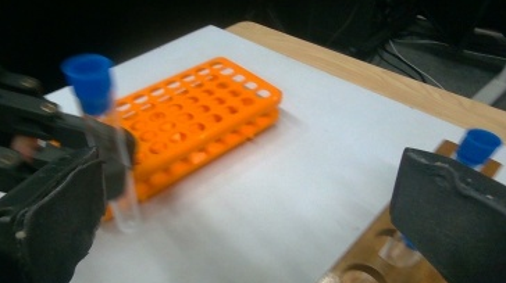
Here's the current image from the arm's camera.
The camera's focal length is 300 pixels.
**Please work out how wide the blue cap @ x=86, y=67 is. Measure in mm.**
13 millimeters.

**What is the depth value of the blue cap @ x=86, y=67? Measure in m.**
0.110 meters.

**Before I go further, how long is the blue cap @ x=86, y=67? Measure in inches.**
0.9 inches.

